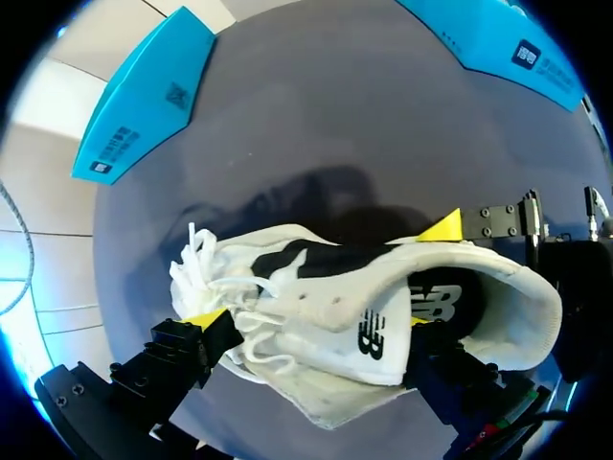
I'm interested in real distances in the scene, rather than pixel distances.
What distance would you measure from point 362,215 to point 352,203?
13 mm

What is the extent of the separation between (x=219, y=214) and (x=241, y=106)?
142 millimetres

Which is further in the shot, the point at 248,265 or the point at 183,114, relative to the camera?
the point at 183,114

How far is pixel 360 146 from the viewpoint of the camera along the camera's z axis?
171 millimetres

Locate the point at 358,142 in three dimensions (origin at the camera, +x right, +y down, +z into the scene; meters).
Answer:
(0.050, -0.086, 0.171)

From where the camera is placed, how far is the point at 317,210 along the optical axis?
18.0cm

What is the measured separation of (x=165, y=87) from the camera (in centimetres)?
18.0

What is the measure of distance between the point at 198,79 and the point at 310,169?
29.7 cm

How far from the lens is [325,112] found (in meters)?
0.18

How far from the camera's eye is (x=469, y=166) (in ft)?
0.45

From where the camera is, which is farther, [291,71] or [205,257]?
[291,71]

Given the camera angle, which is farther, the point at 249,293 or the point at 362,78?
the point at 362,78

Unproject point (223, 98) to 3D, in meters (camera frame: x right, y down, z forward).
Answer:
(-0.116, -0.196, 0.226)

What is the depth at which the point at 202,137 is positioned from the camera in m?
0.23

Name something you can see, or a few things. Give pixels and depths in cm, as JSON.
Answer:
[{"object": "shoe", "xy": [450, 302], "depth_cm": 11.0}]

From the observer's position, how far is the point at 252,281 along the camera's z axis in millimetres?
106

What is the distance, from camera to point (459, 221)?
10.0 cm

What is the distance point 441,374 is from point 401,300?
0.04 meters
